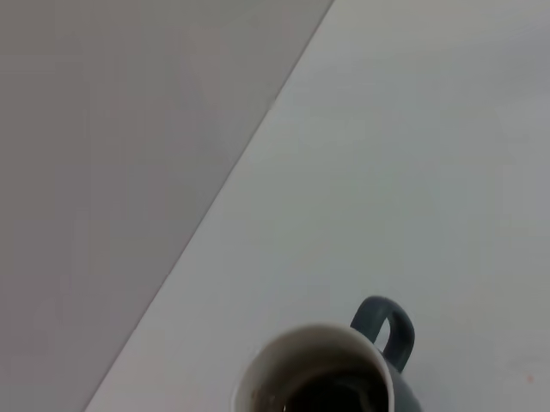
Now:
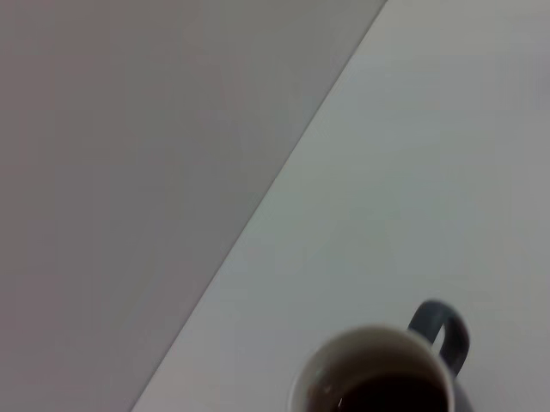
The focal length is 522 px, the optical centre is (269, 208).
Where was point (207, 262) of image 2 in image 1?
[156, 264]
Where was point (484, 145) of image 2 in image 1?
[431, 139]
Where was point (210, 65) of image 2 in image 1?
[151, 61]
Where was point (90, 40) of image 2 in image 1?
[16, 36]
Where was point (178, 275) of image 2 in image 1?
[124, 278]
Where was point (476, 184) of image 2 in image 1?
[423, 179]
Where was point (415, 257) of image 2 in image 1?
[364, 253]
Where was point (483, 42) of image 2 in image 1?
[431, 36]
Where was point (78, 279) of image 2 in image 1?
[12, 288]
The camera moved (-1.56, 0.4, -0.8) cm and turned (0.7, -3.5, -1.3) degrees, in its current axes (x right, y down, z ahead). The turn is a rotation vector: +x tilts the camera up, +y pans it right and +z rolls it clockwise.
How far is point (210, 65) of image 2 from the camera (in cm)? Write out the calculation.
Same point in image 1: (151, 61)
Lens distortion: small
Corrected for the turn = (151, 61) rotated by (-0.7, 3.5, 1.3) degrees = (188, 67)
Parallax in x = 188 - 210 = -22 px
Pixels from centre = 188 - 269 = -81 px
Depth = (focal length · move right - pixels from centre · move ahead) / parallax = (522 · (-1.56) - (-81) · (-0.8)) / (-22) = (-814.32 - 64.8) / (-22) = -879.12 / (-22) = 40.0 cm
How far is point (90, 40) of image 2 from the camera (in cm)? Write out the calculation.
Same point in image 1: (16, 36)
Lens distortion: small
Corrected for the turn = (16, 36) rotated by (-0.7, 3.5, 1.3) degrees = (59, 42)
Parallax in x = 59 - 90 = -31 px
Pixels from centre = 59 - 269 = -210 px
Depth = (focal length · move right - pixels from centre · move ahead) / parallax = (522 · (-1.56) - (-210) · (-0.8)) / (-31) = (-814.32 - 168) / (-31) = -982.32 / (-31) = 31.7 cm
